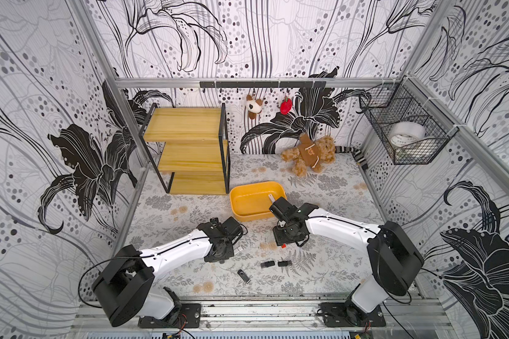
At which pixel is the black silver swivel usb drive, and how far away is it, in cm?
(245, 278), 82.5 cm
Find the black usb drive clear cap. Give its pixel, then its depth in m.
(264, 264), 0.860 m
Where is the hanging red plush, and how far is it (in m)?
(286, 106), 0.963 m
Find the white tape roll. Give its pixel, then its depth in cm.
(406, 132), 74.1 cm
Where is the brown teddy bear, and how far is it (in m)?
(311, 154), 1.133 m
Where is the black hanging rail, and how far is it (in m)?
(316, 85), 0.927 m
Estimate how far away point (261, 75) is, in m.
0.94
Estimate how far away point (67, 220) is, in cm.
72.2
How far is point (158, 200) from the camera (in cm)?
105.8
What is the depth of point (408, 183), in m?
0.93
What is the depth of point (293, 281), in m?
0.82
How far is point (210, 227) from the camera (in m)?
0.63
